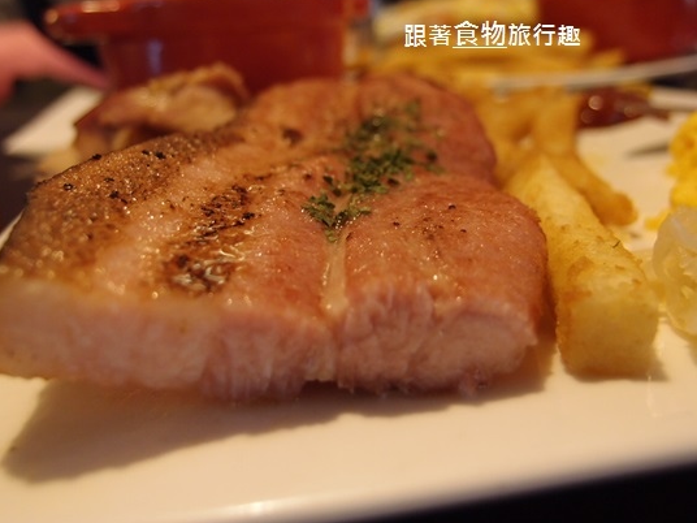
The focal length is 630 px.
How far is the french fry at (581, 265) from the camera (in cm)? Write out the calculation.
Edges: (542, 155), (615, 375)
True size ≈ 5.7 cm
Size in the image = √((615 - 542)² + (375 - 155)²) = 232 px
Depth = focal length · true size / size in the image = 630 · 5.7 / 232 = 15.5 cm
